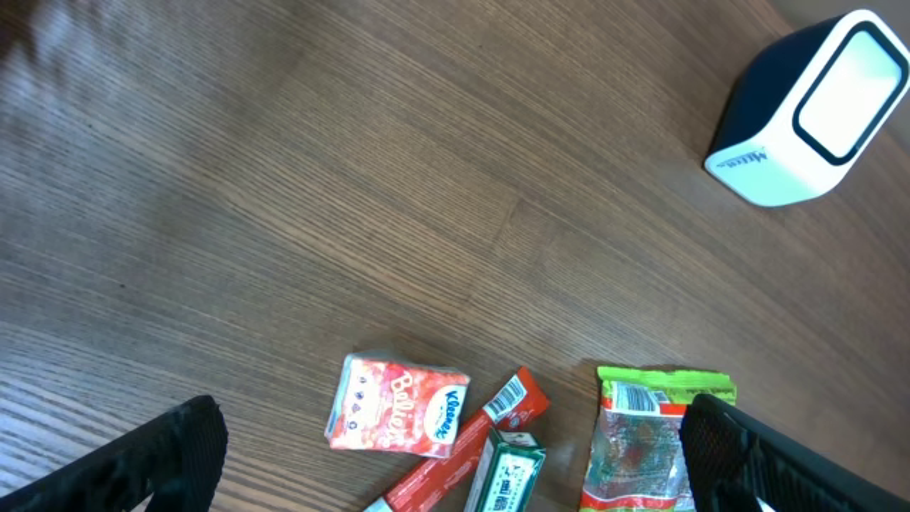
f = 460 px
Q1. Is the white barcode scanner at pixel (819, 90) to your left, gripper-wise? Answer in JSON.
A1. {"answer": false}

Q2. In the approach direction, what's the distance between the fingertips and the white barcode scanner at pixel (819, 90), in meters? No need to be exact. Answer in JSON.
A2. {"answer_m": 0.27}

